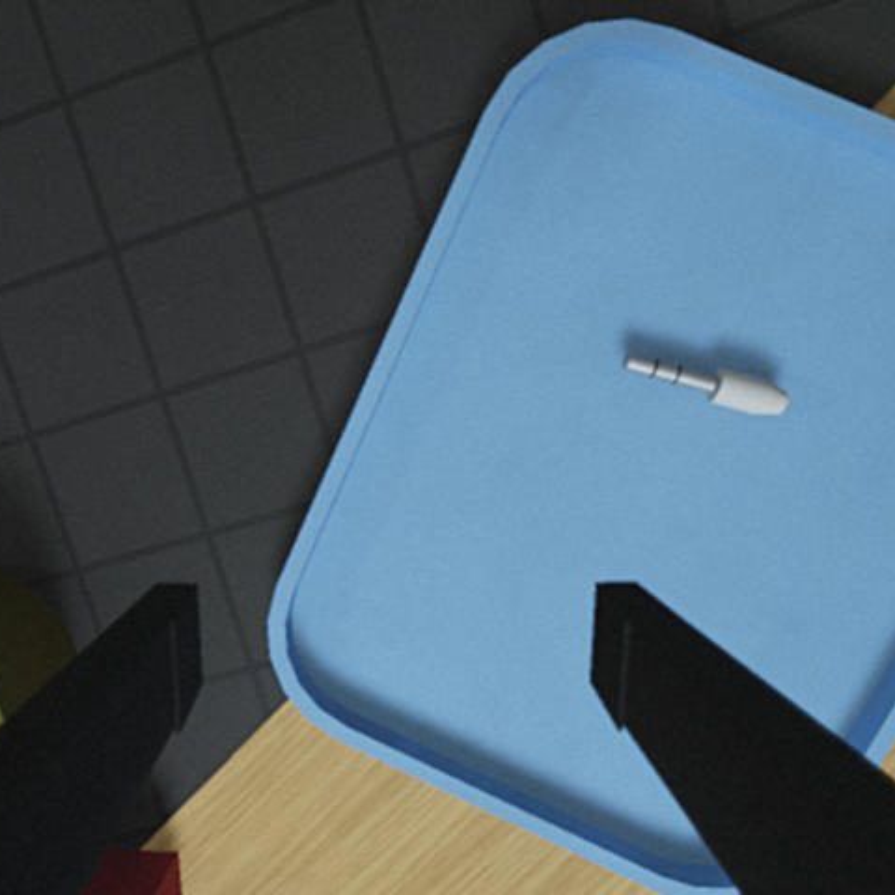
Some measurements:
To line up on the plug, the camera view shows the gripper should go up.
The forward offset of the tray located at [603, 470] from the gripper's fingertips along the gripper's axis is 11.0 cm.
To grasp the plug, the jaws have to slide right.
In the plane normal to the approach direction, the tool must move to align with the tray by 7.5 cm right and 0.7 cm up.
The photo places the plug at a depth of 22.9 cm.
